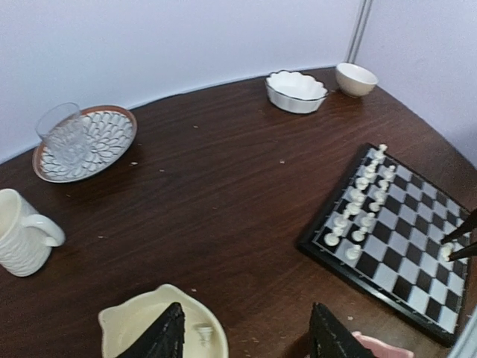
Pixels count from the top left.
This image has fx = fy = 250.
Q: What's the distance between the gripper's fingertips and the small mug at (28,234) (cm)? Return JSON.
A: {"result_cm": 31.1}
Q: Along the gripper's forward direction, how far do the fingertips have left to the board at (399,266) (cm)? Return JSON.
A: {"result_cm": 15.9}
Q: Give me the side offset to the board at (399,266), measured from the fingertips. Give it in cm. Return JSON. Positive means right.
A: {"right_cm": 21.2}
